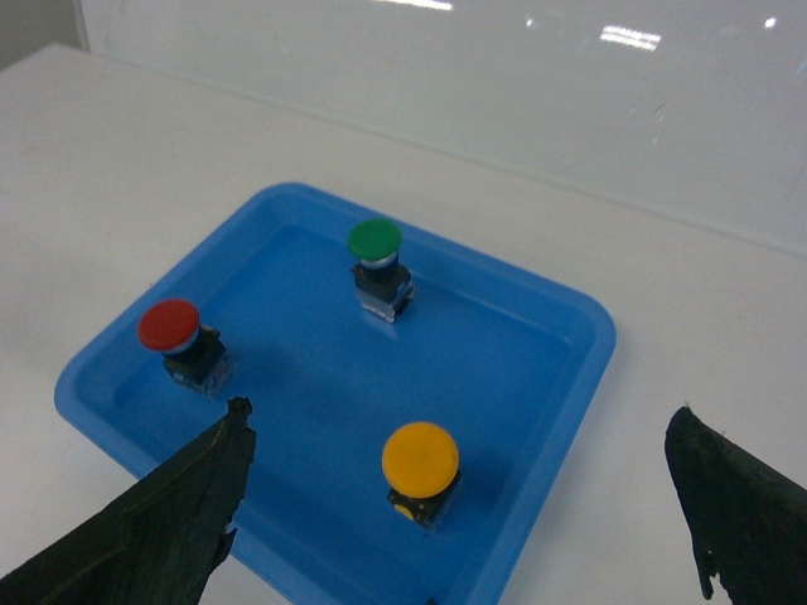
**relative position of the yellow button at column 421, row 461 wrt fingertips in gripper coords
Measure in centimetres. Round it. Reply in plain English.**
Go 0 cm left, 12 cm down and 10 cm forward.

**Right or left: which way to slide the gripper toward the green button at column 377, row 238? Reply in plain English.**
Left, no doubt.

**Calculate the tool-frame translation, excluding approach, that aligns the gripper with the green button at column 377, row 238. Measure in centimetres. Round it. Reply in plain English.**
The sideways and vertical offset from the gripper's axis to the green button at column 377, row 238 is 3 cm left and 6 cm down.

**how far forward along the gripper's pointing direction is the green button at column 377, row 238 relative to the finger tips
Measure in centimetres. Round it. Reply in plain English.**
It's 24 cm.

